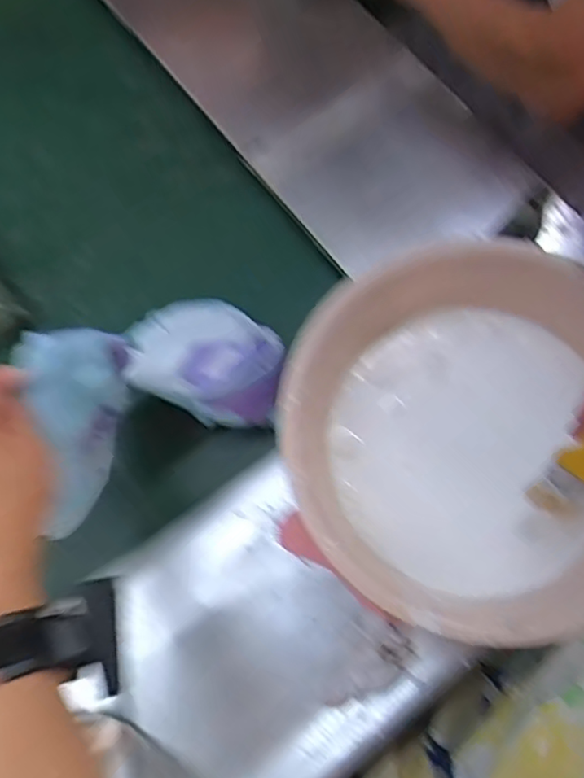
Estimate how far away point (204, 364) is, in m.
0.554
